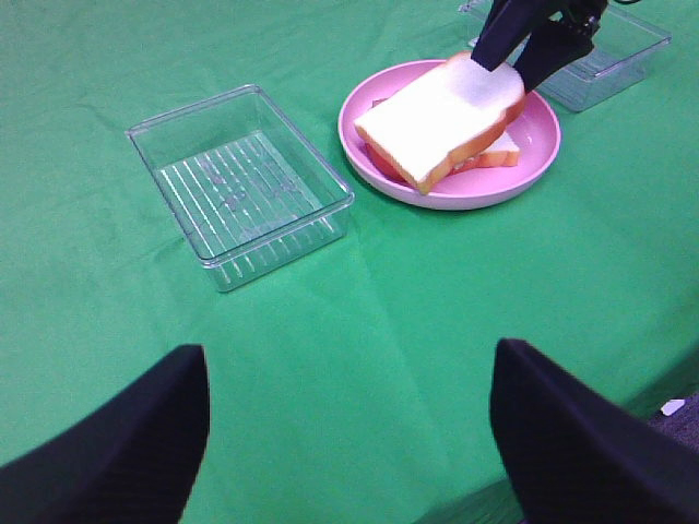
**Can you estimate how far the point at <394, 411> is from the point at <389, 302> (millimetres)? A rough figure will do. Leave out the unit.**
88

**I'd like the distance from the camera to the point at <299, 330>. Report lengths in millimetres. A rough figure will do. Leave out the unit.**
412

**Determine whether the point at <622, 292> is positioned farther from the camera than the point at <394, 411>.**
yes

